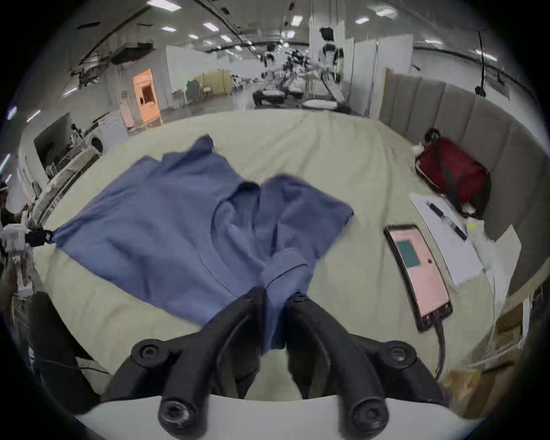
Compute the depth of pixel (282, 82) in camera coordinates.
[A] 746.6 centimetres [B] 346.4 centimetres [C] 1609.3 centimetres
B
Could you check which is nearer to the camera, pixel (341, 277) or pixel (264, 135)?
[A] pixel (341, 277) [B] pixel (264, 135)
A
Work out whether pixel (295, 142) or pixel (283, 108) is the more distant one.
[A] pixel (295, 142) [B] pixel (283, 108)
B
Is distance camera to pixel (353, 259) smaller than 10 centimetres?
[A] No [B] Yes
A
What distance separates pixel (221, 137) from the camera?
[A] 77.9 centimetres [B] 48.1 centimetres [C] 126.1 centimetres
B
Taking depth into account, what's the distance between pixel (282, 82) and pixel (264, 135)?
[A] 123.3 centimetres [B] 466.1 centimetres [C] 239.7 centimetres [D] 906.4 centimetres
B
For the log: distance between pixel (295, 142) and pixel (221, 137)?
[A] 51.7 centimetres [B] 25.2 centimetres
B
